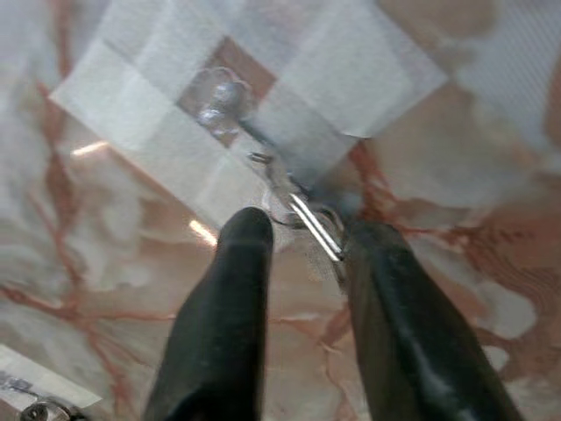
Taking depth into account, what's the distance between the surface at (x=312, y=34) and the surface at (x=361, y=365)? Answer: 9.0 cm
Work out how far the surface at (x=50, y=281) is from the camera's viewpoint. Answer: 20.7 cm
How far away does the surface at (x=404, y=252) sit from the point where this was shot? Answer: 7.6 cm
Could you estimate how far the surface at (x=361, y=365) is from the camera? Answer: 7.7 cm
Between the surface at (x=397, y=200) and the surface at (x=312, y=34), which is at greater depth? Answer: the surface at (x=397, y=200)
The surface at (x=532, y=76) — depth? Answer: 10.0 cm
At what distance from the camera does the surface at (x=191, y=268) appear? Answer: 17.2 cm
